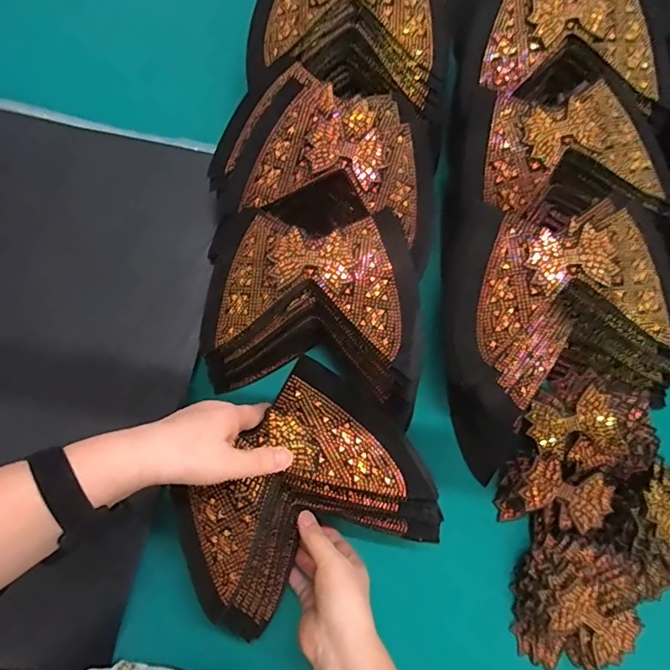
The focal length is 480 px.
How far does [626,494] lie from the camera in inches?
17.98

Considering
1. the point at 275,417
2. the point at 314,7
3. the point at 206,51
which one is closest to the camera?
the point at 275,417

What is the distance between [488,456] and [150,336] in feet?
1.280

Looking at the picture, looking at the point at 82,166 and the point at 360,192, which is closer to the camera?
the point at 360,192

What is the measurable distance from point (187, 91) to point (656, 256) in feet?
2.322

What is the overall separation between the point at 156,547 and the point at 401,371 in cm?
29.6

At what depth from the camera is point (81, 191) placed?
668 mm

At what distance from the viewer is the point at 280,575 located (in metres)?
0.426

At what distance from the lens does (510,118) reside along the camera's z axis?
1.568ft

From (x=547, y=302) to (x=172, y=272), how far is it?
0.394 m

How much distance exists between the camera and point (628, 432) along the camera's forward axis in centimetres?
44.8

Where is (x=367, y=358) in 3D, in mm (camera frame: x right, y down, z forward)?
(31, 23, 475)

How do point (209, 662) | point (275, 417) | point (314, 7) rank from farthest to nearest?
point (314, 7), point (209, 662), point (275, 417)

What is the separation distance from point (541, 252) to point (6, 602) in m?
0.599

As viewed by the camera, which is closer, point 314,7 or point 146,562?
point 146,562

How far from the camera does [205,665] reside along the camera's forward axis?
0.441 metres

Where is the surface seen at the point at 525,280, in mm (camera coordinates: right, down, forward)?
(172, -48, 443)

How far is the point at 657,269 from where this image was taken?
17.97 inches

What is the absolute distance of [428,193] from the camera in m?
0.514

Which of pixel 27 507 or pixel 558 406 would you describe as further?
pixel 558 406

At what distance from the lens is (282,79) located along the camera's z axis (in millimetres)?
490

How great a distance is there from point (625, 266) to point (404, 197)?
0.699 ft

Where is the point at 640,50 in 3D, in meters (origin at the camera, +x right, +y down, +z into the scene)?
(0.310, -0.289, 0.514)
